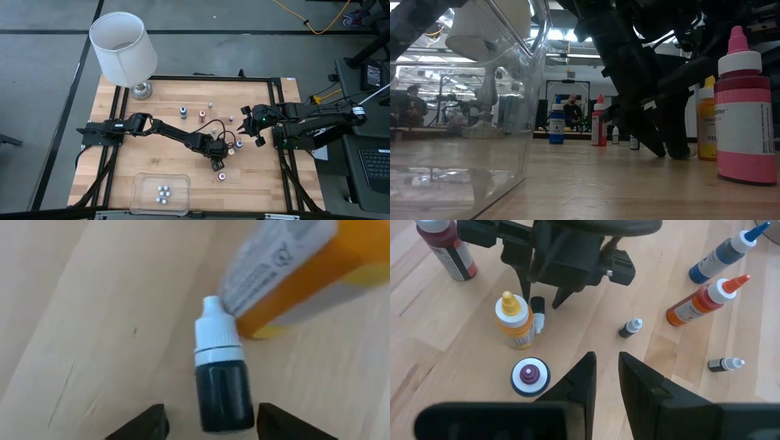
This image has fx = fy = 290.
**Which way in the onboard image, up or down, gets the tool pointing at the tiny dark bottle located at (221, 379)?**
I'd say up.

